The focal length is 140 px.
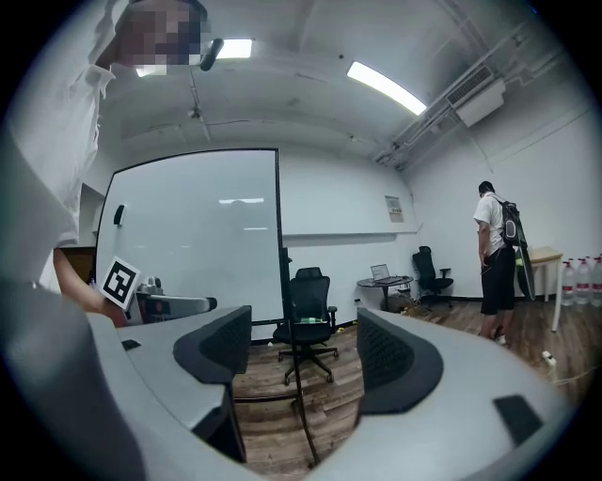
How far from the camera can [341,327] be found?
205.6cm

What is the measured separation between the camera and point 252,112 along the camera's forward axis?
1.69 metres

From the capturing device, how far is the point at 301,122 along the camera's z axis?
6.185ft

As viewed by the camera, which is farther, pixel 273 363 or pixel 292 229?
pixel 292 229

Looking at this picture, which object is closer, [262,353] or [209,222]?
[209,222]

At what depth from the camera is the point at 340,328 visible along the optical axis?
6.679ft

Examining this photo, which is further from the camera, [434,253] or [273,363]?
[434,253]

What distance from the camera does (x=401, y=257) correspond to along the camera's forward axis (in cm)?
255.9

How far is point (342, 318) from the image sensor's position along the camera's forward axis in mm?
2090

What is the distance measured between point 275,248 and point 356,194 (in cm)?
230.9

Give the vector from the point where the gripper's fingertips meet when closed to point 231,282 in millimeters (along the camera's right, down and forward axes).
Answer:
(-311, 137, 491)

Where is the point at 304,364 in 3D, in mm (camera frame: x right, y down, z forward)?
(30, 1381, 1295)

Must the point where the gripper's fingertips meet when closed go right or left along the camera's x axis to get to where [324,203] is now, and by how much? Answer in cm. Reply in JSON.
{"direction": "right", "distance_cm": 37.0}

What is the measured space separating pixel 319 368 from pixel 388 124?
3.96 metres

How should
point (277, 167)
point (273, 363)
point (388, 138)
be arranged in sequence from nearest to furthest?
point (277, 167) < point (273, 363) < point (388, 138)

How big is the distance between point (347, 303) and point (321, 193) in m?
1.85

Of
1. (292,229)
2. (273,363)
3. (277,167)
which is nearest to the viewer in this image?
(277,167)

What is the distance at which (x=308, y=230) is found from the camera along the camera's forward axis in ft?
6.85

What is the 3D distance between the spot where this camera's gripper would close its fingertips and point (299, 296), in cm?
179.3

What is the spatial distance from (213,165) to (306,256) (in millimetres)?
1661

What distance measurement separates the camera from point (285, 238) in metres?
2.07

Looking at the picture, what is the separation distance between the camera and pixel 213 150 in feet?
2.21

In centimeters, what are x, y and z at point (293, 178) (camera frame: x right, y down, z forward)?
(-12.4, -101.9, 219.5)

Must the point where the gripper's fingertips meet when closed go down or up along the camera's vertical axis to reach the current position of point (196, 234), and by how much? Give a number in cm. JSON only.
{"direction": "up", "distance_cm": 8.4}

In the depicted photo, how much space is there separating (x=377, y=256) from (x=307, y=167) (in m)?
2.03

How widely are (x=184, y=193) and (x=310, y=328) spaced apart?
1503mm

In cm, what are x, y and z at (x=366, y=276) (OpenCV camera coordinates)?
(112.0, 62.4, 229.7)
